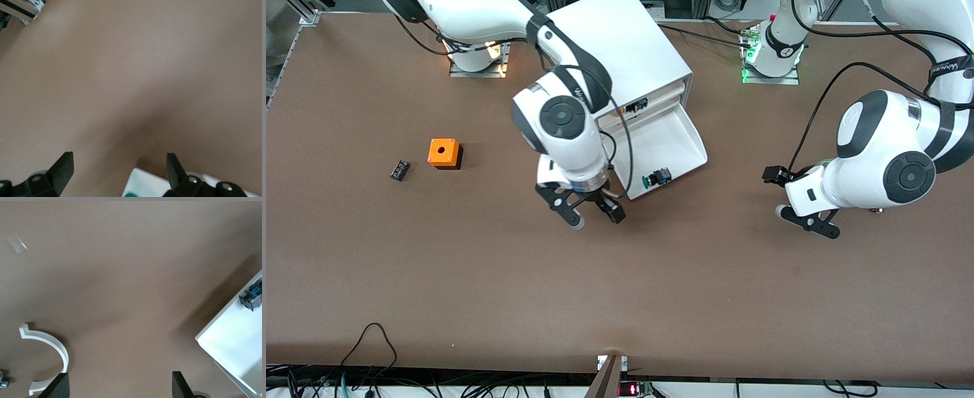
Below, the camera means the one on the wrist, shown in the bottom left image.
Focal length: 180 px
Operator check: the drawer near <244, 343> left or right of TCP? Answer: right
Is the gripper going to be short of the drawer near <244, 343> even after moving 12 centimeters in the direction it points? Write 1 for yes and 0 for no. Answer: 1
